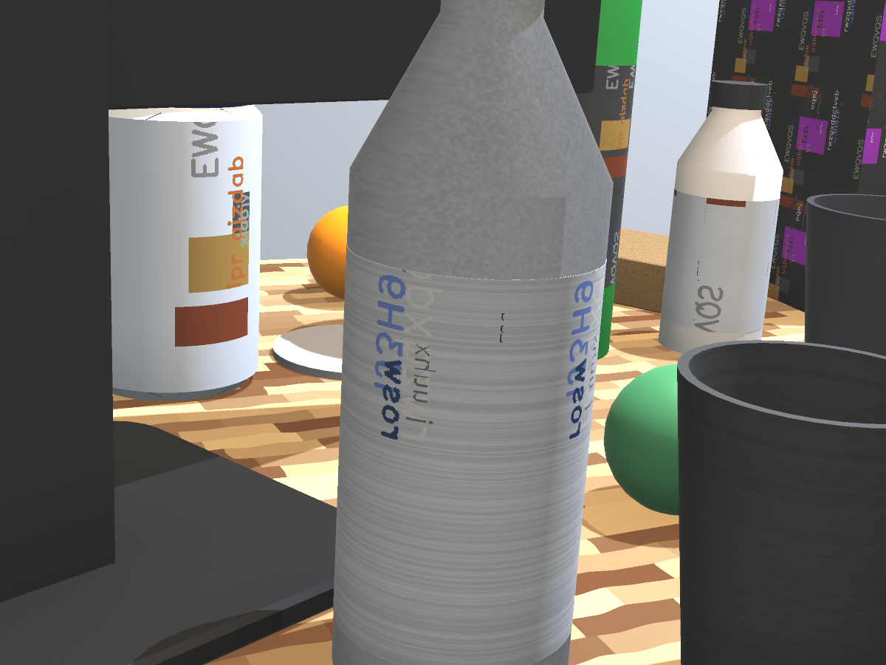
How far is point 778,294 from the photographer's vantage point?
0.819 metres

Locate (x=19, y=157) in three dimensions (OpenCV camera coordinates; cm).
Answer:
(-11.3, -4.6, 32.7)

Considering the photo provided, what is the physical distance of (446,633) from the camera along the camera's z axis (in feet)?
1.041

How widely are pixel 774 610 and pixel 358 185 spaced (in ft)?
0.487

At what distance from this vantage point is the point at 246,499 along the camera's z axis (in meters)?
0.433

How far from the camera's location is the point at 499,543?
312 mm

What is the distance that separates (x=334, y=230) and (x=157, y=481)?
30.9 cm

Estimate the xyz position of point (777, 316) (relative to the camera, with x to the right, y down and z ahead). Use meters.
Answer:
(0.212, -0.010, 0.780)

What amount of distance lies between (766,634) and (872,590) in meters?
0.028

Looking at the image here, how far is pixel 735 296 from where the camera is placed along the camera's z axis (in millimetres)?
668

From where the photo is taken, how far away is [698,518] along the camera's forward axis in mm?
318

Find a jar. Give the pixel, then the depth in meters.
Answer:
(184, 250), 0.536 meters

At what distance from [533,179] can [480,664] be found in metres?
0.127

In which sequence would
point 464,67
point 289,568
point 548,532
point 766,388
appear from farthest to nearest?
point 289,568
point 766,388
point 548,532
point 464,67

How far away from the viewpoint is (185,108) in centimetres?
52.5

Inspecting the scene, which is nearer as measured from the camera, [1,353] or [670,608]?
[1,353]

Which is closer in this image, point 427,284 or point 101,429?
point 427,284

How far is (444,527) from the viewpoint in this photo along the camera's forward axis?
31.0 centimetres
